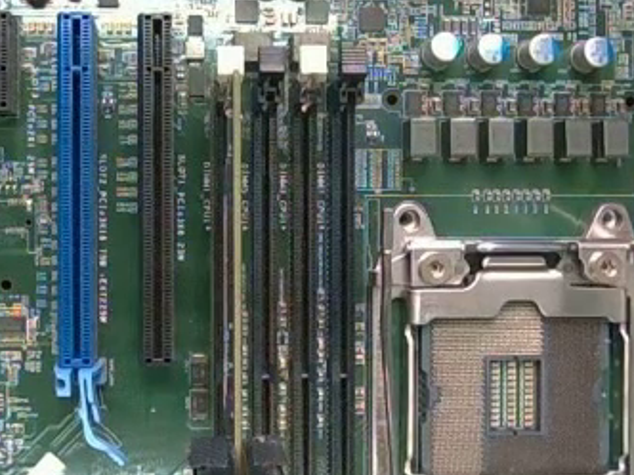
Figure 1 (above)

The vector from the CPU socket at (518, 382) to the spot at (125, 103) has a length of 129 millimetres.
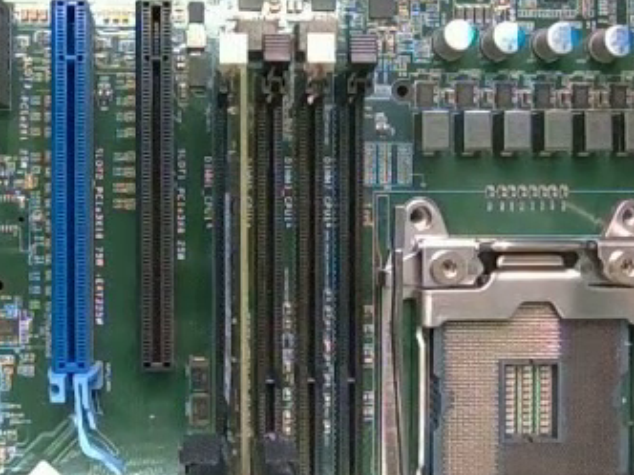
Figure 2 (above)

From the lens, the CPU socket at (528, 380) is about 204 millimetres away.
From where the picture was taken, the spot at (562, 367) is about 204 millimetres away.
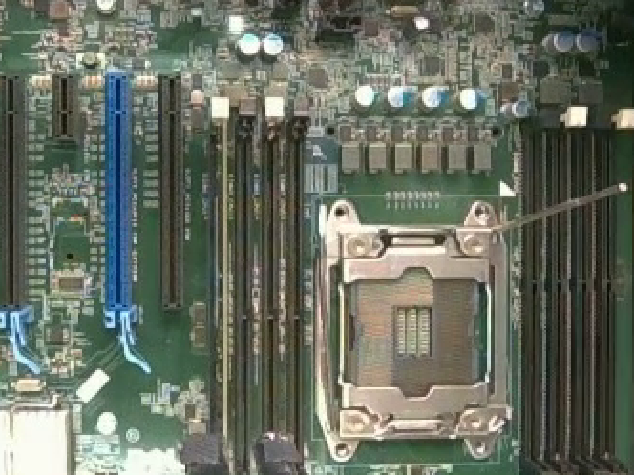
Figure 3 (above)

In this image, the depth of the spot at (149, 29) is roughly 287 millimetres.
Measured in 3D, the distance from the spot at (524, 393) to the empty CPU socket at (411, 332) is 52 millimetres.
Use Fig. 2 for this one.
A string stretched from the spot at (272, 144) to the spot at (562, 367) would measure 94 millimetres.
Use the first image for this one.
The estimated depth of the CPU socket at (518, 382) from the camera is 214 millimetres.
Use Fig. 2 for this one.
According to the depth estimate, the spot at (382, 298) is 197 millimetres from the camera.
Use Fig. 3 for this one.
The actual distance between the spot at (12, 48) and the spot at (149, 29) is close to 54 millimetres.
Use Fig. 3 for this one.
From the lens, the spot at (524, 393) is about 318 millimetres away.
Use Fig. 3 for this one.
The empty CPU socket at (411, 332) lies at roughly 308 millimetres from the camera.
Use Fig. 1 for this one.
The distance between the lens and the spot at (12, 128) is 187 millimetres.
